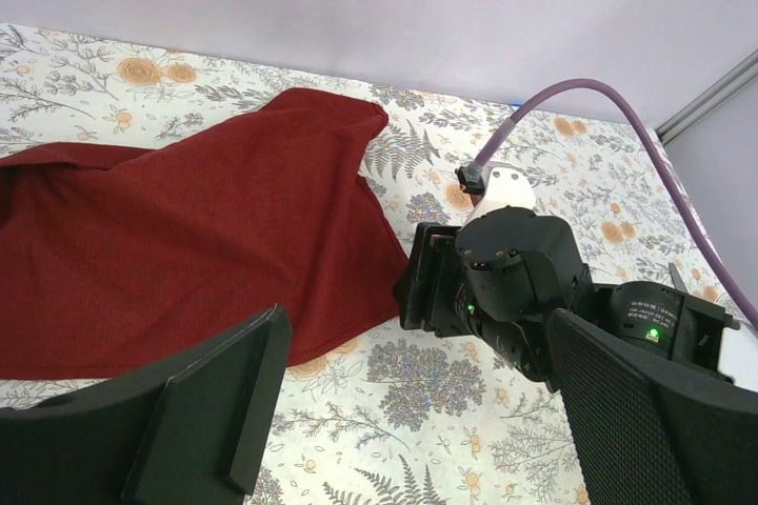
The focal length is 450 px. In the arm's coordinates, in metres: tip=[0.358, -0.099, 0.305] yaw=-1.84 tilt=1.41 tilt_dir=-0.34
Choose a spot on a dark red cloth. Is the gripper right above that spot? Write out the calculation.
Dark red cloth: pixel (142, 244)
Where the gripper would land: (281, 438)
Error right in the picture ~ -0.142 m
Error up in the picture ~ 0.146 m
Picture right, in the arm's axes = (cos(yaw), sin(yaw)) = (cos(-1.84), sin(-1.84)) = (-0.266, -0.964)
Picture up, in the arm's axes = (-sin(yaw), cos(yaw)) = (0.964, -0.266)
Move = error right * picture right + error up * picture up = -0.142 * (-0.266, -0.964) + 0.146 * (0.964, -0.266) = (0.179, 0.098) m
Target = tip + move = (0.358, -0.099) + (0.179, 0.098) = (0.537, -0.001) m
Length of the move = sqrt(0.179**2 + 0.098**2) = 0.204 m
Lined up (within 0.02 m)? 0.204 >= 0.02, so no
